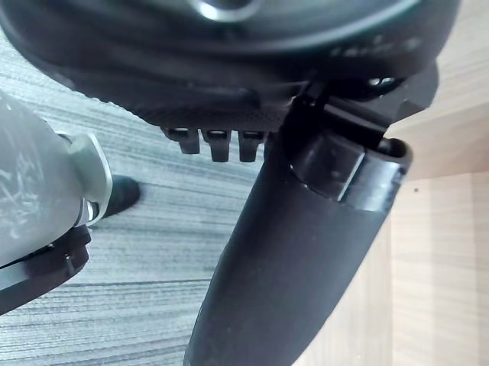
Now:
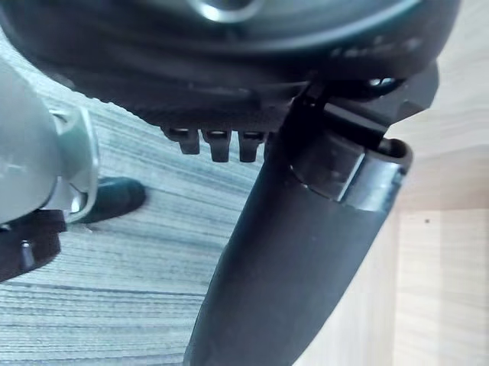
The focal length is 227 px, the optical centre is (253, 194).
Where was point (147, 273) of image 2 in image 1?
[151, 264]
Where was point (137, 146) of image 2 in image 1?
[125, 142]
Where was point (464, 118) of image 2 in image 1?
[440, 87]
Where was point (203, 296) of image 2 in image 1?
[207, 282]
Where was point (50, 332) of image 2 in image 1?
[67, 328]
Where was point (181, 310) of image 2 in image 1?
[188, 295]
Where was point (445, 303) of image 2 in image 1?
[438, 266]
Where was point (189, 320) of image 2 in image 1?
[196, 304]
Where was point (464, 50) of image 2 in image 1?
hidden
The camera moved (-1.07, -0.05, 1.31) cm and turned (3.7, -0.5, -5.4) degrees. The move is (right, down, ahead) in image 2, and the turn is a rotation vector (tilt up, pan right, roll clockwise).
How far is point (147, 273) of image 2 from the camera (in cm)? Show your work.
In image 1: (151, 264)
Lens distortion: small
With the camera's turn undone = (151, 264) rotated by (-3.7, 0.5, 5.4) degrees = (144, 270)
Shift in x = 144 − 147 = -3 px, too small to triangulate
Estimated depth ≈ 40.8 cm
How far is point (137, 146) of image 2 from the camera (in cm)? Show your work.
In image 1: (125, 142)
Lens distortion: small
With the camera's turn undone = (125, 142) rotated by (-3.7, 0.5, 5.4) degrees = (134, 146)
Shift in x = 134 − 137 = -3 px, too small to triangulate
Estimated depth ≈ 42.4 cm
